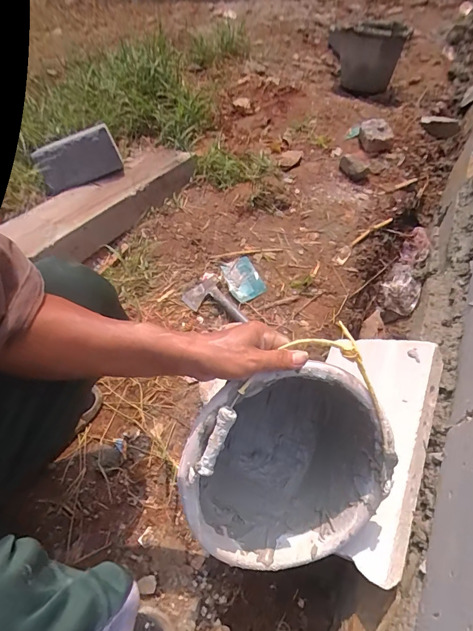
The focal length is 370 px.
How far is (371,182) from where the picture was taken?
1.036 m

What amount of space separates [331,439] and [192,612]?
0.323 m

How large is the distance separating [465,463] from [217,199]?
89.0 centimetres

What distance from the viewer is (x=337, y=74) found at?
1700mm

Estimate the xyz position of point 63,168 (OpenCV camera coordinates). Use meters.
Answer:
(-0.446, -0.377, 1.012)

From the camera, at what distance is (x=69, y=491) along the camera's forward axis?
60.3 cm

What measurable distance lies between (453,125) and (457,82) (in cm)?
40.6

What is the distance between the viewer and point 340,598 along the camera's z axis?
60.3 centimetres

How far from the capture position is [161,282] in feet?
2.892

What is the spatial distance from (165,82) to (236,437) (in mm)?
1285

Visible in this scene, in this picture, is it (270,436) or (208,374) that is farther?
(270,436)

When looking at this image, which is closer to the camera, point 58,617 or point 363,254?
point 58,617

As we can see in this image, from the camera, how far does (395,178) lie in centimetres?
104.8

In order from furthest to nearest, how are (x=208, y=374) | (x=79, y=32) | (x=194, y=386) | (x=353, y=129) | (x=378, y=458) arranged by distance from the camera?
(x=79, y=32) > (x=353, y=129) > (x=194, y=386) > (x=378, y=458) > (x=208, y=374)

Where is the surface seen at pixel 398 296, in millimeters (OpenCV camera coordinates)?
(420, -46, 928)

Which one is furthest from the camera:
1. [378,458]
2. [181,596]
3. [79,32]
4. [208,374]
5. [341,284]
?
[79,32]

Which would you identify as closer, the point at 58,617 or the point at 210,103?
the point at 58,617

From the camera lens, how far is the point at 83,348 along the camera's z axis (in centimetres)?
36.7

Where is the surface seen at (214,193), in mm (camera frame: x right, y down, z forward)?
(-62, -354, 1105)

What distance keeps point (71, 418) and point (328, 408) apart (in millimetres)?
448

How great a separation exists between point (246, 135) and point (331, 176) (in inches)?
15.96

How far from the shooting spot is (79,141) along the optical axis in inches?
40.09

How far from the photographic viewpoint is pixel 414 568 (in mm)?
499
